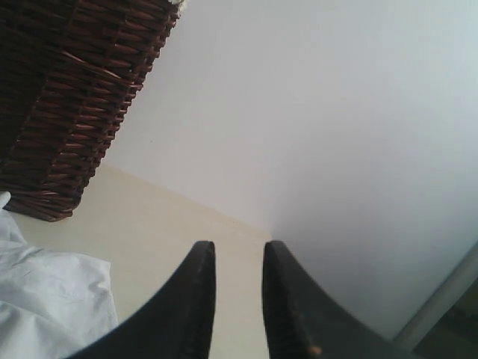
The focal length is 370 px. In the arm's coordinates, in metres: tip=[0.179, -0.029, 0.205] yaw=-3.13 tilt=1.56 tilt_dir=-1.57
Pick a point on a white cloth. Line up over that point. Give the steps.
White cloth: at (57, 306)
Where the gripper would land: below the picture
Error right in the picture ≈ -0.057 m
Error up in the picture ≈ 0.184 m
Picture right, in the arm's axes = (cos(yaw), sin(yaw)) = (cos(-3.13), sin(-3.13)) = (-1.000, -0.012)
Picture up, in the arm's axes = (-sin(yaw), cos(yaw)) = (0.012, -1.000)
Move = error right * picture right + error up * picture up = -0.057 * (-1.000, -0.012) + 0.184 * (0.012, -1.000) = (0.059, -0.183) m
New position = tip + move = (0.179, -0.029) + (0.059, -0.183) = (0.238, -0.212) m
Distance to move = sqrt(0.059^2 + (-0.183)^2) = 0.192 m
Lined up already (within 0.02 m)? 0.192 >= 0.02, so no
